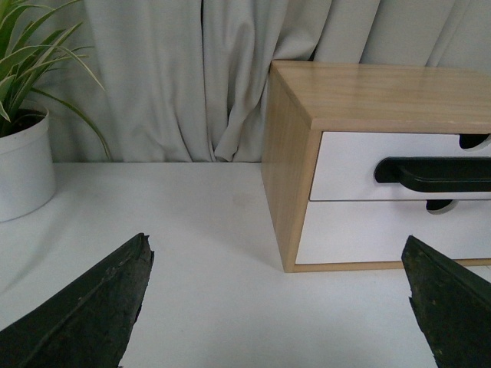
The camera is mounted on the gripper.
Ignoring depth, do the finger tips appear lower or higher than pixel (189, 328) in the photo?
higher
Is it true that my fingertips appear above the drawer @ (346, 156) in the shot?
no
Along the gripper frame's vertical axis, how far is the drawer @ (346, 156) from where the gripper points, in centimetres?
5.1 centimetres down
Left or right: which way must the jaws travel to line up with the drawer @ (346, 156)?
right
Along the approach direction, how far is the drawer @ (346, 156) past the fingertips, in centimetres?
19.1 centimetres
